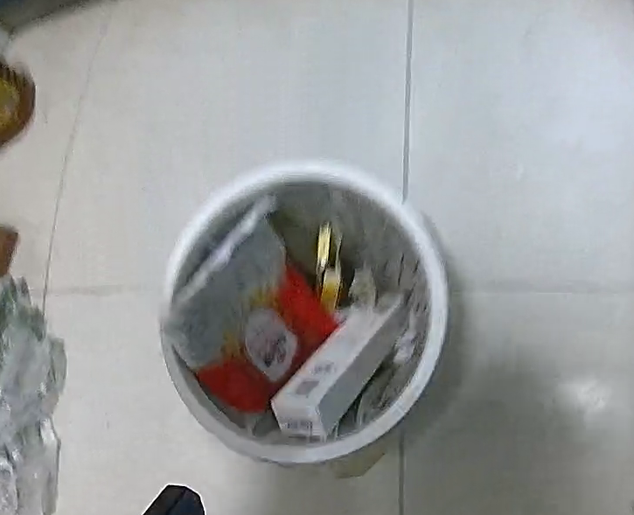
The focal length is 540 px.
[INFO] camera depth of point x=87, y=399: 757 mm
[INFO] est. distance the bag at x=269, y=337 to the carton at x=335, y=373: 88 mm
[INFO] Distance (point x=245, y=19, point x=564, y=40): 507 mm
[INFO] the bag at x=269, y=337 camera distance: 519 mm
[INFO] closer to camera (the carton at x=335, y=373 vs point x=491, y=332): the carton at x=335, y=373
[INFO] range point x=491, y=332 to point x=259, y=287: 303 mm
[INFO] closer: point x=310, y=289 or point x=564, y=40: point x=310, y=289
[INFO] point x=87, y=399–point x=581, y=105 distance: 839 mm
